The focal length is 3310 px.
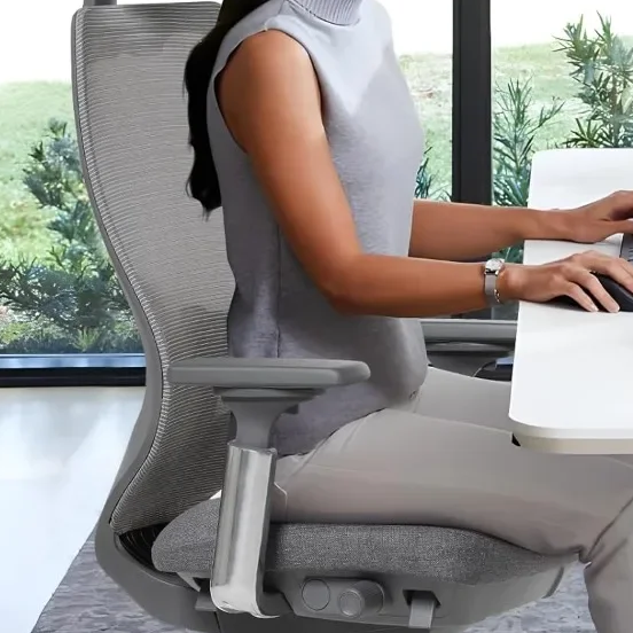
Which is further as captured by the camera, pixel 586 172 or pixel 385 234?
pixel 586 172

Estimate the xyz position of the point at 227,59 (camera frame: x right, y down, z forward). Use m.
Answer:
(-0.10, -0.29, 3.77)

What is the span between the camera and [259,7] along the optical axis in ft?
12.6

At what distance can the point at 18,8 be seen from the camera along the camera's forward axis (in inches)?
336

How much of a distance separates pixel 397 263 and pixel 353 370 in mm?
259

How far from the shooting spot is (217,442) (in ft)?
13.4

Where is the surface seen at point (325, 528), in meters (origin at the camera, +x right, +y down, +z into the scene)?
(0.01, 0.23, 3.58)

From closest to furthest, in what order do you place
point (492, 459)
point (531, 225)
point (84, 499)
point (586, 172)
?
point (492, 459)
point (531, 225)
point (586, 172)
point (84, 499)

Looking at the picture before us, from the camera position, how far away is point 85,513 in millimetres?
6752

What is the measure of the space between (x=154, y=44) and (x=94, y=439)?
3806 mm

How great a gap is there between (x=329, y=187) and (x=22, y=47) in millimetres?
5061

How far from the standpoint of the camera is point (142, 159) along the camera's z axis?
392 centimetres

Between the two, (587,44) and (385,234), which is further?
(587,44)

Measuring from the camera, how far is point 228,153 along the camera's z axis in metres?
3.79

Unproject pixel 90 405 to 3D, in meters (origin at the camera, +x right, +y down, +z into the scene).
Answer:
(-0.57, 0.22, 8.28)

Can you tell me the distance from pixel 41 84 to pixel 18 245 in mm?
457

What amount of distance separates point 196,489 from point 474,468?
567 mm

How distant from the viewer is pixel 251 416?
343 centimetres

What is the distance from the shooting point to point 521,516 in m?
3.55

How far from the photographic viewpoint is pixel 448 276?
3575 mm

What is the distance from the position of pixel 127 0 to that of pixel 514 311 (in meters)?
2.21

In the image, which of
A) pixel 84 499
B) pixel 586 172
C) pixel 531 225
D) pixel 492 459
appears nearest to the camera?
pixel 492 459

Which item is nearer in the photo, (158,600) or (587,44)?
(158,600)
